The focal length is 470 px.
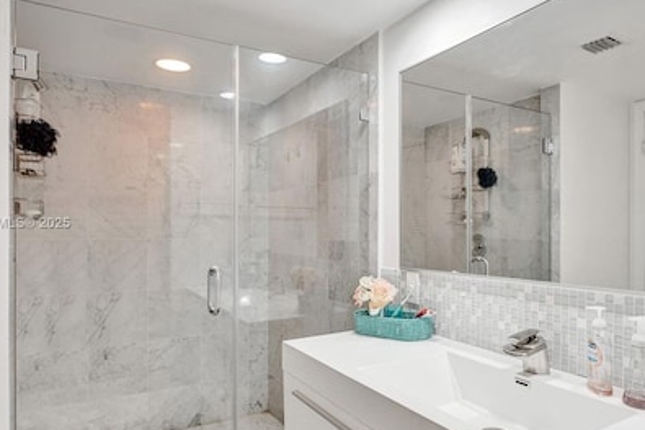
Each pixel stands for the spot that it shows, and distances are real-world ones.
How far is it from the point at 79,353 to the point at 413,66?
1.97m

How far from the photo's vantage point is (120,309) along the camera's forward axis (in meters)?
2.37

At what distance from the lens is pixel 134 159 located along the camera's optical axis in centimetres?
222

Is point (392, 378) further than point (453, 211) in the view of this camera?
No

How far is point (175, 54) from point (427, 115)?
1.13 metres

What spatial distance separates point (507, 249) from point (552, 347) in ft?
1.18

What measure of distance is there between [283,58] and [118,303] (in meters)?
1.40

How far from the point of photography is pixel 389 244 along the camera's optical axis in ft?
6.80

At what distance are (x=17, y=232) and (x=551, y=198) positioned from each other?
1.87 metres

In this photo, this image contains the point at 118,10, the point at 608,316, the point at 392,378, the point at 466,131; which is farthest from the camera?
the point at 118,10

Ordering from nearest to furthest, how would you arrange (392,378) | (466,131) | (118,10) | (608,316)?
(608,316) < (392,378) < (466,131) < (118,10)

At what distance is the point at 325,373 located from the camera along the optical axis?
57.7 inches

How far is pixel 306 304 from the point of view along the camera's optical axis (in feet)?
7.49

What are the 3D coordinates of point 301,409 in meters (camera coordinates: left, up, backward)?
(0.06, -0.67, -1.63)

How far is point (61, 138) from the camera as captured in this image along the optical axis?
2.06 m

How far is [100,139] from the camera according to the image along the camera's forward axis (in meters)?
2.17

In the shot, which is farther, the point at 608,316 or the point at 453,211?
the point at 453,211

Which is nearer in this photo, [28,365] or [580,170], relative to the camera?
[580,170]

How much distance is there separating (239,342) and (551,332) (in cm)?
144

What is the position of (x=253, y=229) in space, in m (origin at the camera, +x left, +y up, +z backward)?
(0.30, -0.07, -2.22)

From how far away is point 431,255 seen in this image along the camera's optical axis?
6.07ft

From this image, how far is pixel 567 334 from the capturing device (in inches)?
49.6

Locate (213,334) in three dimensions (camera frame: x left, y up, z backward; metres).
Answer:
(0.50, -0.57, -2.29)
